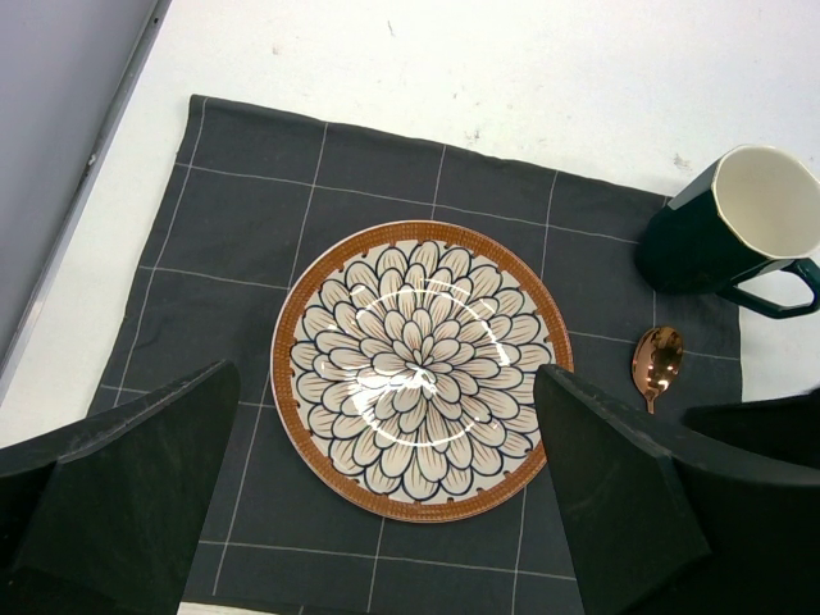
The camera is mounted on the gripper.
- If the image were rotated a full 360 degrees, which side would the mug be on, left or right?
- right
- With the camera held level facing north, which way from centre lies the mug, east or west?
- east
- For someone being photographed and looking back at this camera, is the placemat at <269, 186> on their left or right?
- right
